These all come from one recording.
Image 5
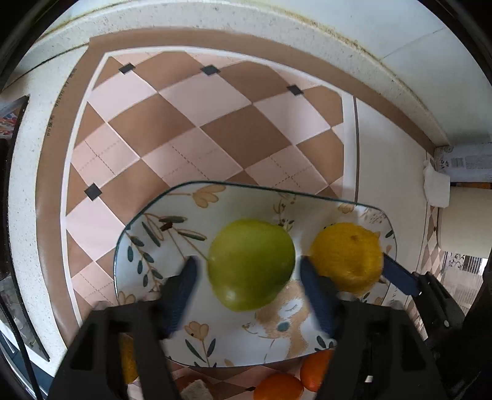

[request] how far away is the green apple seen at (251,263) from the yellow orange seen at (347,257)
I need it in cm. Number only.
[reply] 6.6
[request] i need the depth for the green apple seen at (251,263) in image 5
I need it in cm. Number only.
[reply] 9.4
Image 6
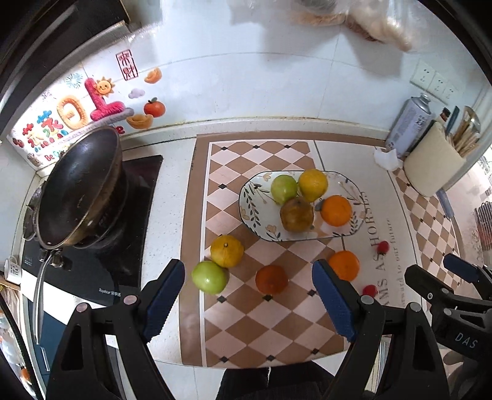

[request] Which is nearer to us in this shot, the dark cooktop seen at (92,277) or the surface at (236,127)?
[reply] dark cooktop seen at (92,277)
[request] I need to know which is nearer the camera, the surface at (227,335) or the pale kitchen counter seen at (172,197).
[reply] surface at (227,335)
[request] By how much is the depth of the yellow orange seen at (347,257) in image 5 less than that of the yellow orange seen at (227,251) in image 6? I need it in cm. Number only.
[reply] 18.9
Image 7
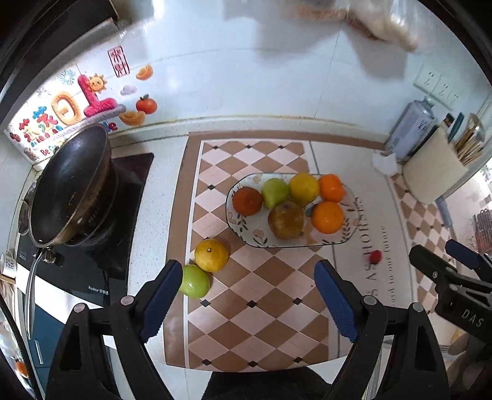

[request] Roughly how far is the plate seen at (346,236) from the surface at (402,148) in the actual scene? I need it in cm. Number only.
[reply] 37.0
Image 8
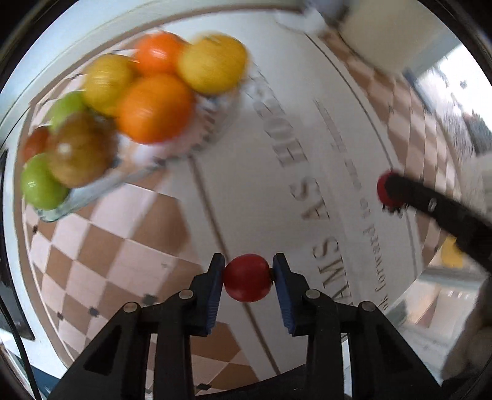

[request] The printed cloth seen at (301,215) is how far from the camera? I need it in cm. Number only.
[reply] 17.4
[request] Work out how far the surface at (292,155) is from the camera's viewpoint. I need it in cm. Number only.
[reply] 17.9
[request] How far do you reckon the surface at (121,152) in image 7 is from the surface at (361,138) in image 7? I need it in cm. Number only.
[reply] 74.6
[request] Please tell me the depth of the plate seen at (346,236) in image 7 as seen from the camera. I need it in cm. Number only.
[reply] 33.0
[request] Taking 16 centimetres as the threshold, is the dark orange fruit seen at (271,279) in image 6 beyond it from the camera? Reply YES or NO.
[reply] YES
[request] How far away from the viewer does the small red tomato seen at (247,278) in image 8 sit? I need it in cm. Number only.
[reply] 10.5
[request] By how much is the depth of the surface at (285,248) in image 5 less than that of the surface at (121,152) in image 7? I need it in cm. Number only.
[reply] 35.7
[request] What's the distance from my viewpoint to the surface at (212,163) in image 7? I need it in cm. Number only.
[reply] 43.2
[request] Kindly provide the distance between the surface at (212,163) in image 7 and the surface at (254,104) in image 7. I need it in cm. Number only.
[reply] 18.3
